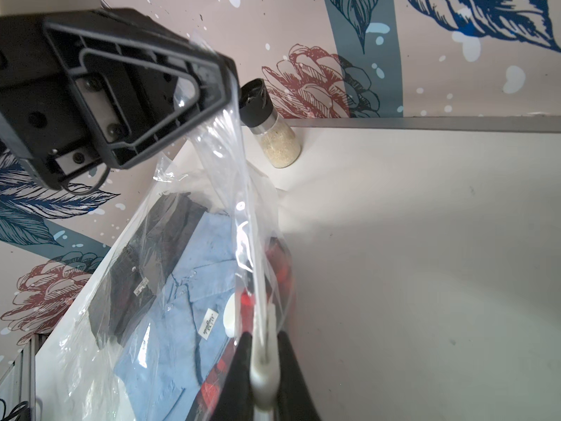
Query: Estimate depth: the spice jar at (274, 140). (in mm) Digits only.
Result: 380
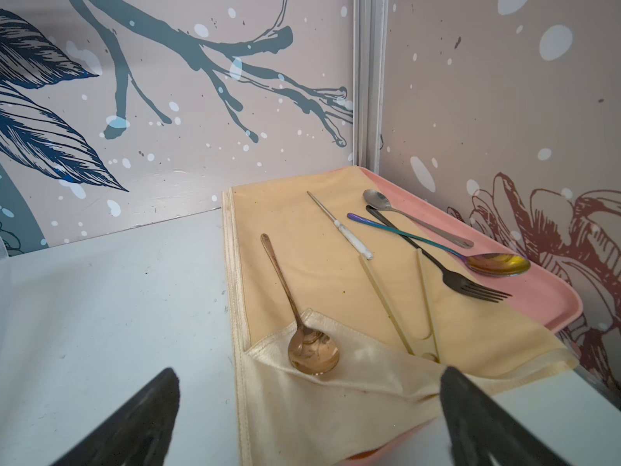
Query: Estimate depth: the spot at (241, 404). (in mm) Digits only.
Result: 196
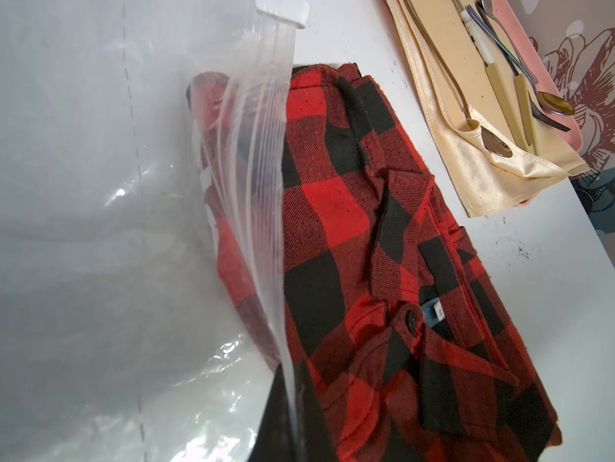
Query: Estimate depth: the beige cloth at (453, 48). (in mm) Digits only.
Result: 331
